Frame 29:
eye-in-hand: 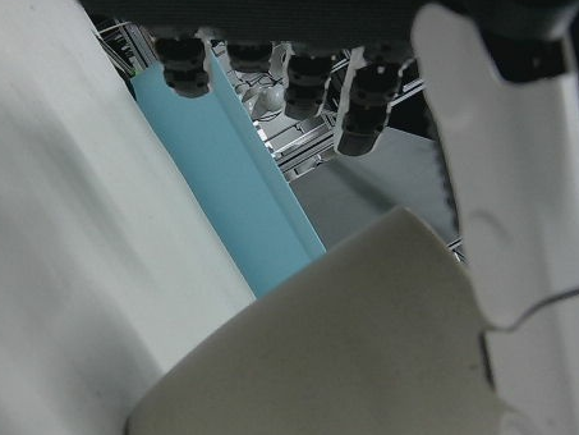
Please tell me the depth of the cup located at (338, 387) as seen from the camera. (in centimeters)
15.5
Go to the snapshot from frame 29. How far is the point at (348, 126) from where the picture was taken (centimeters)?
17.7
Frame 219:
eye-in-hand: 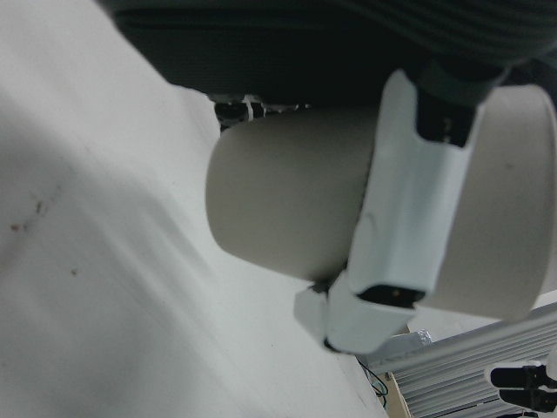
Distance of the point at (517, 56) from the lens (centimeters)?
6.0
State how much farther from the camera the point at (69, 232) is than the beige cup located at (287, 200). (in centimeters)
8.3
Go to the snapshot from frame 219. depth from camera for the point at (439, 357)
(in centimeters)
187.7
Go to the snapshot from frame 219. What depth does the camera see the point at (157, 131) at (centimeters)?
34.1
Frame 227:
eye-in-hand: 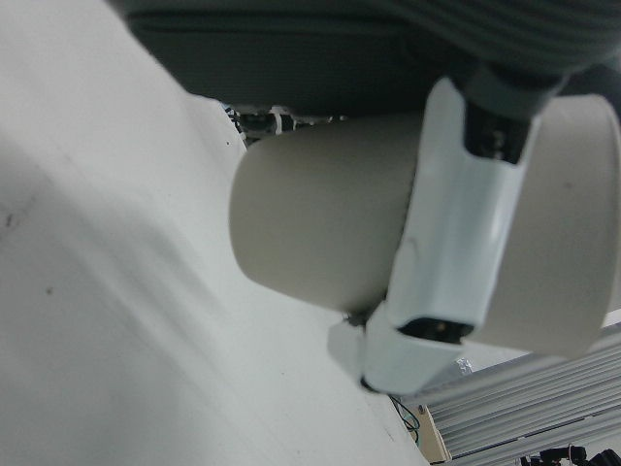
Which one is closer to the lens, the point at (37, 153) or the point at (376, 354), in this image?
point at (376, 354)
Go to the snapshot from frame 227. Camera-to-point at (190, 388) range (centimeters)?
26.5
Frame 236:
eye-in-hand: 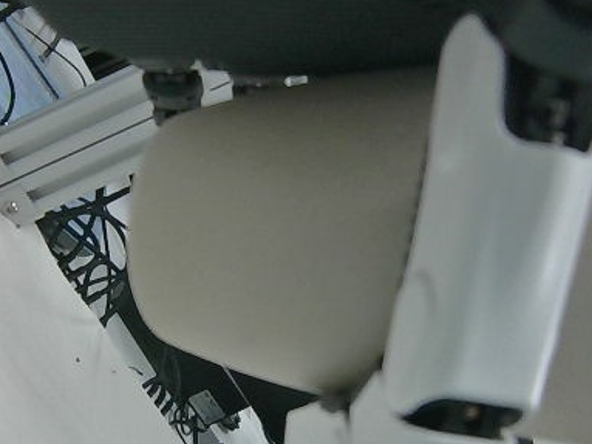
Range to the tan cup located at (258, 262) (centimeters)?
11.1
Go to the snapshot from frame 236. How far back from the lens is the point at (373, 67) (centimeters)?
10.6
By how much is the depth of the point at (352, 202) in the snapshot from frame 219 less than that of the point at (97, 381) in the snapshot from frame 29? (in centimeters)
7.7
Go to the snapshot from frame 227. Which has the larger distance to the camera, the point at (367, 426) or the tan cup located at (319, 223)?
point at (367, 426)
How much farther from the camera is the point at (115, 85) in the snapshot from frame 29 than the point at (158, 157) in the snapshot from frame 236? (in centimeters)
36.7
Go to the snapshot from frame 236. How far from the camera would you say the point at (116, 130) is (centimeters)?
47.3
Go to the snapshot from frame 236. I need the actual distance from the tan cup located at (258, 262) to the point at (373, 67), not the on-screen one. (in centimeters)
3.4
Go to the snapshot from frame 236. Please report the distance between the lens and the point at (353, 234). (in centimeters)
10.4
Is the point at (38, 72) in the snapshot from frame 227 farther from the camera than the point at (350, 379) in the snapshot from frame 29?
Yes.
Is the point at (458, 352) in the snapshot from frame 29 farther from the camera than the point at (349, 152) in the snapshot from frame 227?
Yes.
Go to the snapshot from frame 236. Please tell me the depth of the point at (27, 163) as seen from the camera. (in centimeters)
47.7
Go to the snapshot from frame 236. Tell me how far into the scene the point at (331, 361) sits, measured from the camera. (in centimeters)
11.1
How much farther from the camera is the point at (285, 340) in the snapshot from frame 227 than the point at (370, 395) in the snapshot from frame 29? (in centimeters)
30.6
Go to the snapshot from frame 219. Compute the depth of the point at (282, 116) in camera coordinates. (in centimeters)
12.4
